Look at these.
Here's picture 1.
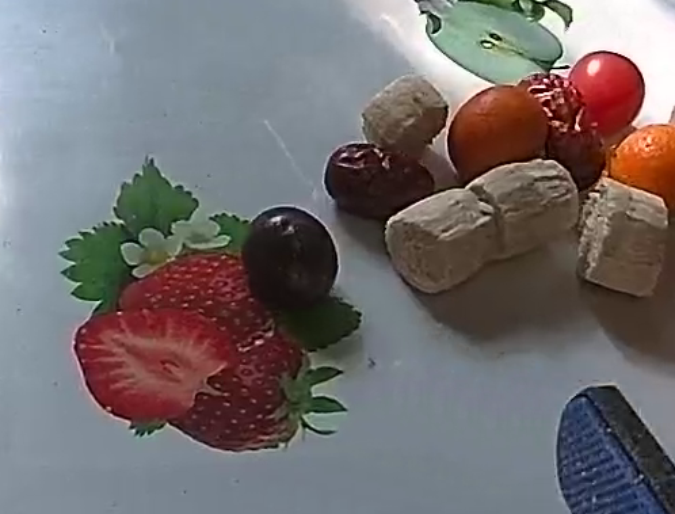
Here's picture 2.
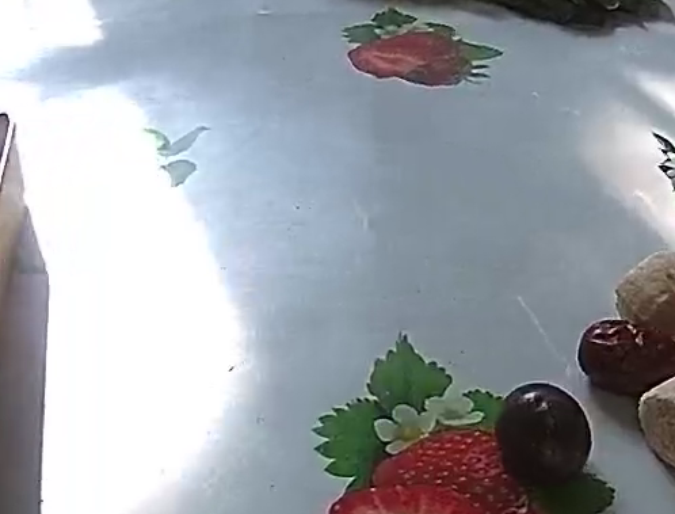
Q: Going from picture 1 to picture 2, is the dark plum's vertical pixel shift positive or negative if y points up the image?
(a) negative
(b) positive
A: a
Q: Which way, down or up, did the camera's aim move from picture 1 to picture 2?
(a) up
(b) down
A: a
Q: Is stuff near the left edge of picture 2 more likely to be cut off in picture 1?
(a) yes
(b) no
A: a
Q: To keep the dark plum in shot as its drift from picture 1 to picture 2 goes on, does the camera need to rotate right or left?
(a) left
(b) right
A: b
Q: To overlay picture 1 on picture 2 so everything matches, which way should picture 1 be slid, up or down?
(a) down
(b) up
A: a
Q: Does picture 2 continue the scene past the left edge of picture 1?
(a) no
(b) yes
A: b
